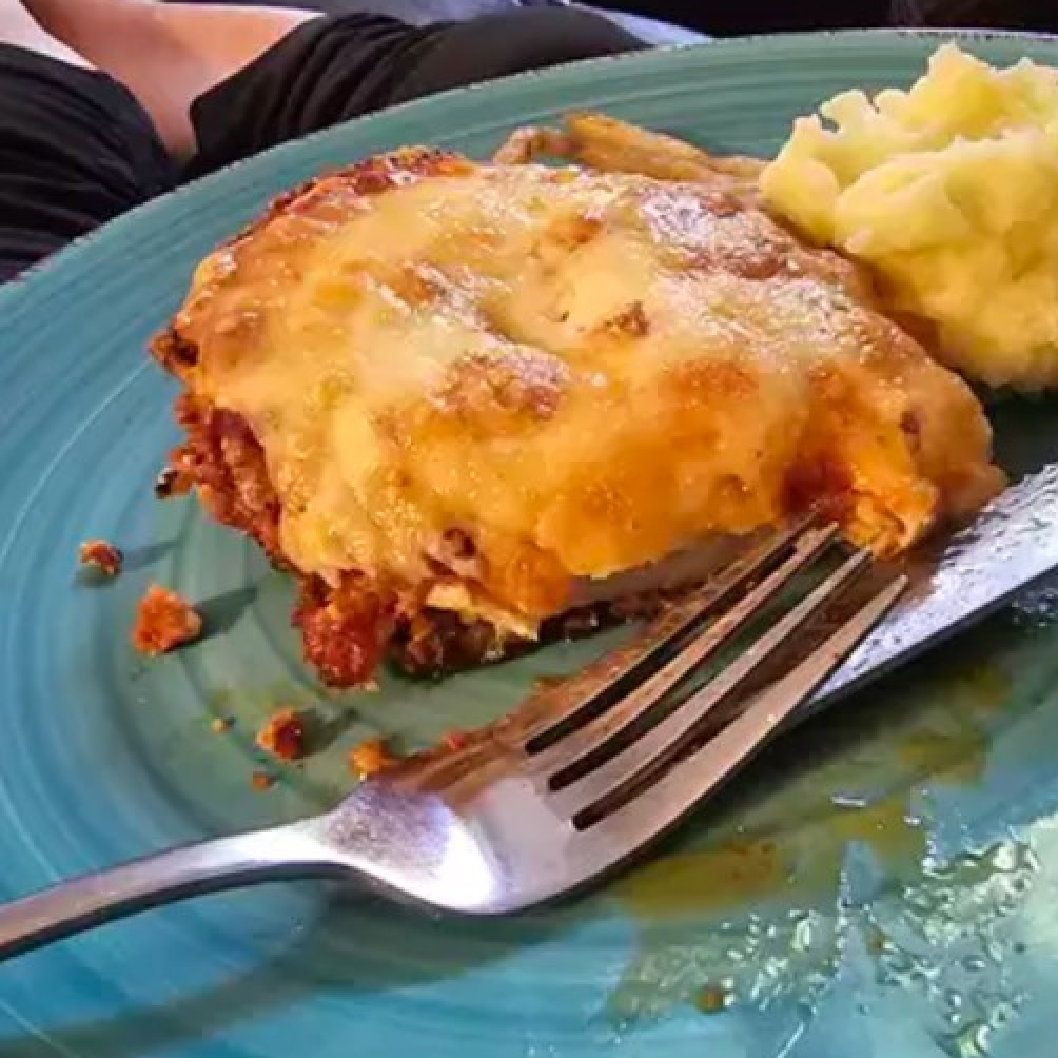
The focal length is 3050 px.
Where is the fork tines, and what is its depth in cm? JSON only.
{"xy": [675, 652], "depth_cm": 40.9}
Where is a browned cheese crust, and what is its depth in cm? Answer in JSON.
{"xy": [538, 397], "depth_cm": 41.3}
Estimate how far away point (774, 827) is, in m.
0.391
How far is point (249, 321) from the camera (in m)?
0.430
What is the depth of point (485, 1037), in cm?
37.3
